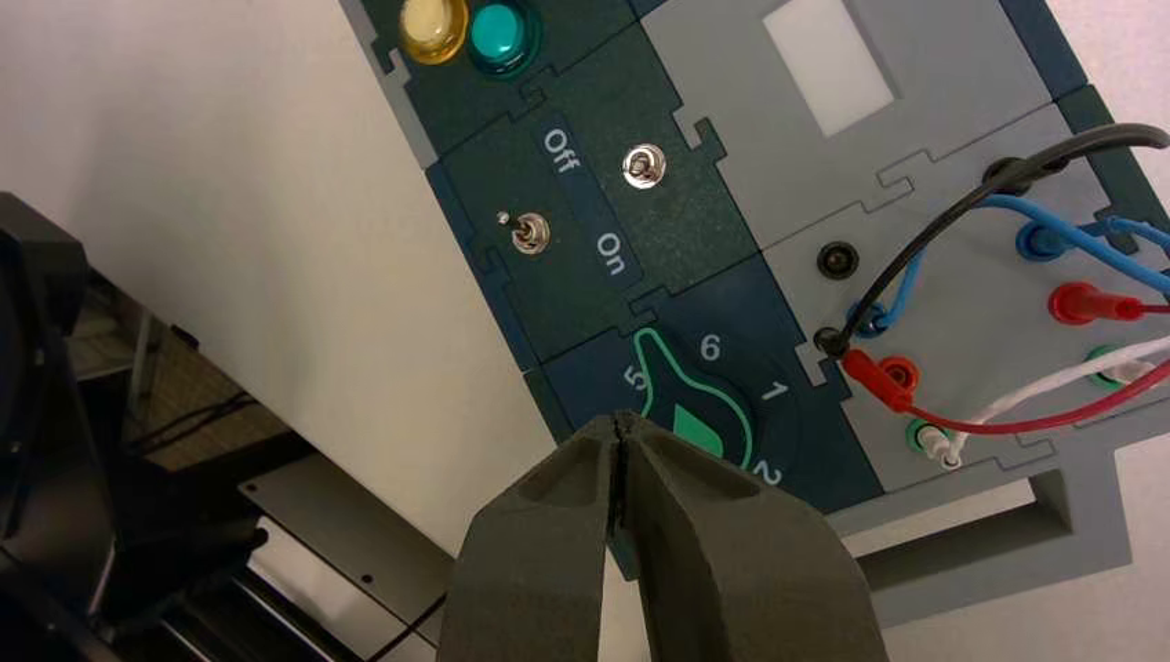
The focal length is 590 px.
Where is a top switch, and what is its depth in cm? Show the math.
Position in the image: (643, 166)
Edge pixels: (644, 144), (644, 189)
Size in the image = 189 - 144 = 45 px
True size ≈ 1.7 cm
Distance from the camera = focal length · true size / size in the image = 590 · 1.7 / 45 = 22.3 cm
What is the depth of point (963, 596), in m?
0.20
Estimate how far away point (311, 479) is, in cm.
59.7
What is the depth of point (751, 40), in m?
0.21
